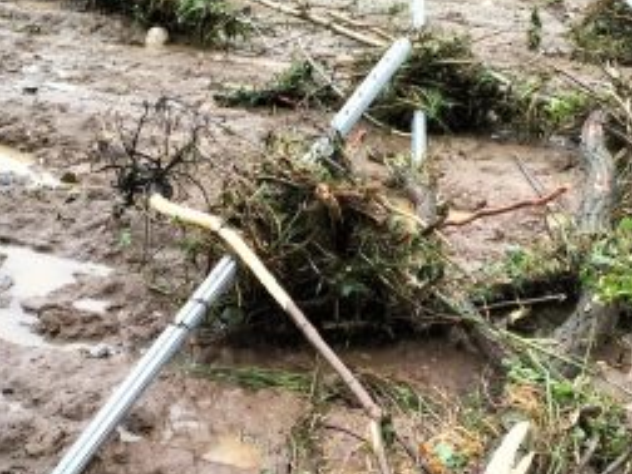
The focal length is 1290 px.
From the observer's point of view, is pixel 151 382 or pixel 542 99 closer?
pixel 151 382

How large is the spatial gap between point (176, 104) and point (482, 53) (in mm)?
2099

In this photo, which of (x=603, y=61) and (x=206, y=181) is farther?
(x=603, y=61)

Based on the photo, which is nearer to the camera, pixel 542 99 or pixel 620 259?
pixel 620 259

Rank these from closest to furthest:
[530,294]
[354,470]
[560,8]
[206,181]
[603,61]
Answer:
[354,470] → [530,294] → [206,181] → [603,61] → [560,8]

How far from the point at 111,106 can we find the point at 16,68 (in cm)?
96

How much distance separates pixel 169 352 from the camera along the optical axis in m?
4.38

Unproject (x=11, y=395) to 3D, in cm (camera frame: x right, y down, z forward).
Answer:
(-111, 57, 464)

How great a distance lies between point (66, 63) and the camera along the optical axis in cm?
784

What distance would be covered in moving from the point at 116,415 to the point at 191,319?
0.51 metres

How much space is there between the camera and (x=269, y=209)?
4.77 m

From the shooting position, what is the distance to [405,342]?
5.06 metres

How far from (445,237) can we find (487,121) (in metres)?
1.62

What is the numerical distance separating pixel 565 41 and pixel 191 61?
7.97 ft

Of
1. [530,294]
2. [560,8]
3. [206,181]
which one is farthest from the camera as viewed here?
[560,8]

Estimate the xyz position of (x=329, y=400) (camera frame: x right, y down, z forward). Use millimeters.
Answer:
(49, 595, 4678)

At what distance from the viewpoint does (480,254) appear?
18.7 ft

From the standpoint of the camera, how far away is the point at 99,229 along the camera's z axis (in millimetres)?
5827

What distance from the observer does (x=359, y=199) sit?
4.81m

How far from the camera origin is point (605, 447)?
426 centimetres

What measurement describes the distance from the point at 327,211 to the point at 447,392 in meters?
0.81

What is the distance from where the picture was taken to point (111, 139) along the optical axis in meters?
6.73

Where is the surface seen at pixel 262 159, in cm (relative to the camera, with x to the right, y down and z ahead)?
(-21, -30, 495)
